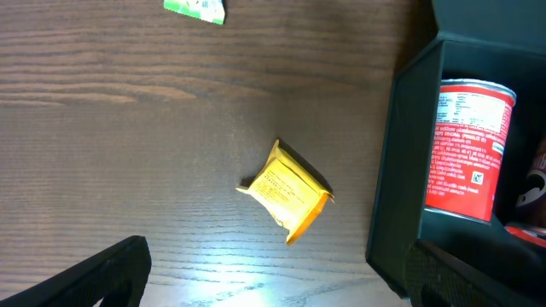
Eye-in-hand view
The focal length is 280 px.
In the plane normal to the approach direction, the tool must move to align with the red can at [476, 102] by 5.8 inches to the right and 0.7 inches up.
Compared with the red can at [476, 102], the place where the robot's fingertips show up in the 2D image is lower.
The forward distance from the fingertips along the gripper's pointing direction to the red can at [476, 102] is 5.0 inches.
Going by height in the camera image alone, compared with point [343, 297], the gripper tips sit higher.
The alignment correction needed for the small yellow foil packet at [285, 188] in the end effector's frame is 0.4 inches to the right and 2.4 inches down.
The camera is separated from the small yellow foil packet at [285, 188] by 9.5 inches.
